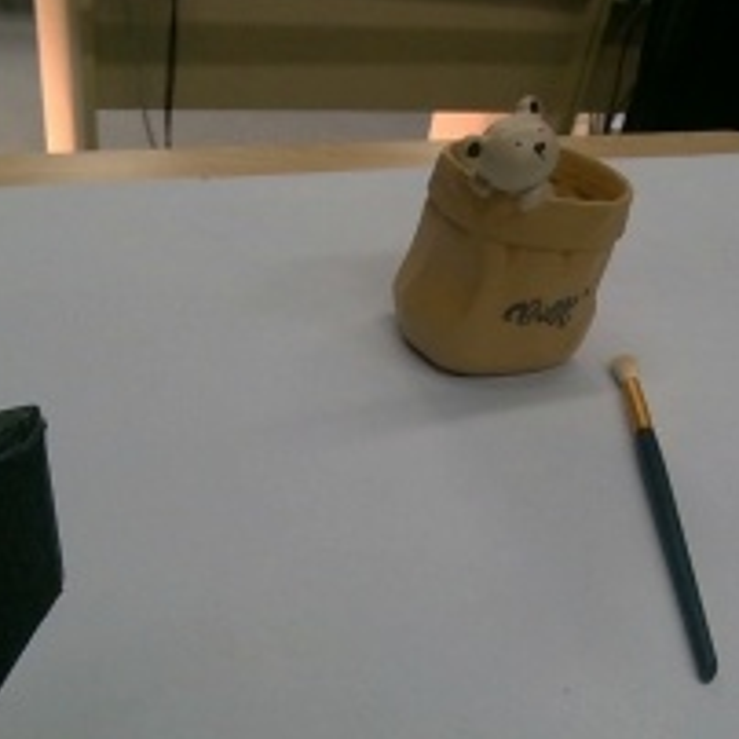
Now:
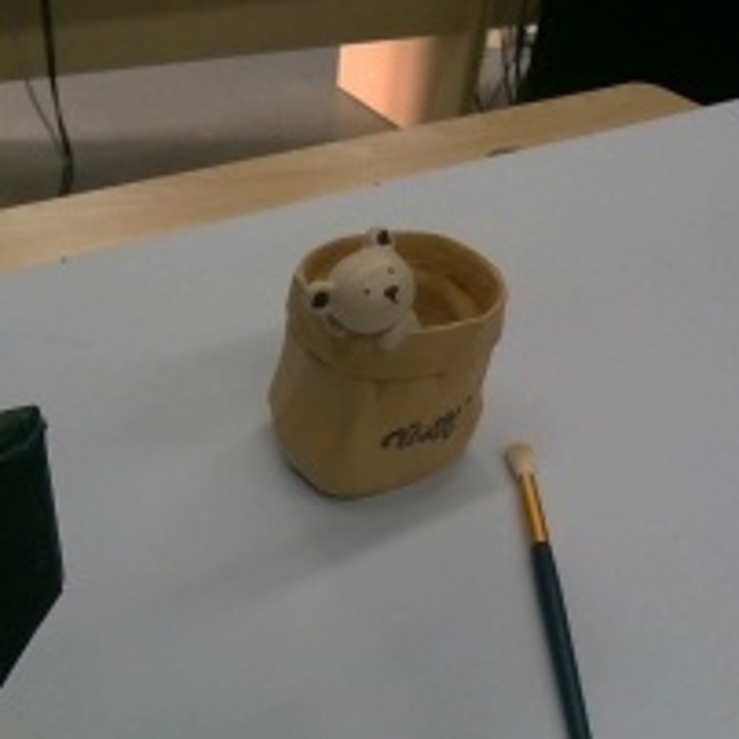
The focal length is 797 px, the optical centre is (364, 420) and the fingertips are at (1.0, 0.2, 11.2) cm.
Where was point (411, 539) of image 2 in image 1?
[520, 414]
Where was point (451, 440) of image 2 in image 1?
[564, 333]
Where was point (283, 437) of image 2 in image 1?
[404, 317]
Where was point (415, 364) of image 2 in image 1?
[546, 234]
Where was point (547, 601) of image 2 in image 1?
[652, 474]
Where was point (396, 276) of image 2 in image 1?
[545, 135]
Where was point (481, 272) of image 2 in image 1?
[608, 180]
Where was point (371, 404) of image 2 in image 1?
[500, 269]
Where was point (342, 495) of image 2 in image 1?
[457, 371]
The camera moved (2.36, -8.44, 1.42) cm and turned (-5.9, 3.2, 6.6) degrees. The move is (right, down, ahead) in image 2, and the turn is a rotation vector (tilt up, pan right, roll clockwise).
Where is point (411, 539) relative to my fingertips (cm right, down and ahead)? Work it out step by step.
In image 1: (520, 414)
Lens distortion: small
Without the rotation = (520, 414) rotated by (5.9, -3.2, -6.6) degrees = (469, 317)
Shift in y = 317 - 539 = -222 px
Pixels from centre = 317 - 420 = -103 px
Depth = (focal length * move down - pixels from centre * move ahead) / shift = (797 * (-8.44) - (-103) * 1.42) / (-222) = (-6726.68 - (-146.26)) / (-222) = -6580.42 / (-222) = 29.6 cm
Right of the camera = (x - centre x) * depth / focal length = (411 - 364) * 29.6 / 797 = 1.7 cm
Down from the camera = (y - centre y) * depth / focal length = (539 - 420) * 29.6 / 797 = 4.4 cm
Offset = (right, down, depth) - fingertips = (1.7, 4.4, 29.6) - (1.0, 0.2, 11.2) = (0.7, 4.2, 18.4) cm
Between the fingers? no
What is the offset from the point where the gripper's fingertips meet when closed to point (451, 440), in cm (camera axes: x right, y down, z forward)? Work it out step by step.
In image 1: (564, 333)
Lens distortion: small
Without the rotation = (564, 333) rotated by (5.9, -3.2, -6.6) degrees = (504, 230)
Shift in y = 230 - 440 = -210 px
Pixels from centre = 230 - 420 = -190 px
Depth = (focal length * move down - pixels from centre * move ahead) / shift = (797 * (-8.44) - (-190) * 1.42) / (-210) = (-6726.68 - (-269.8)) / (-210) = -6456.88 / (-210) = 30.7 cm
Right of the camera = (x - centre x) * depth / focal length = (451 - 364) * 30.7 / 797 = 3.4 cm
Down from the camera = (y - centre y) * depth / focal length = (440 - 420) * 30.7 / 797 = 0.8 cm
Offset = (right, down, depth) - fingertips = (3.4, 0.8, 30.7) - (1.0, 0.2, 11.2) = (2.4, 0.6, 19.5) cm
Between the fingers? no
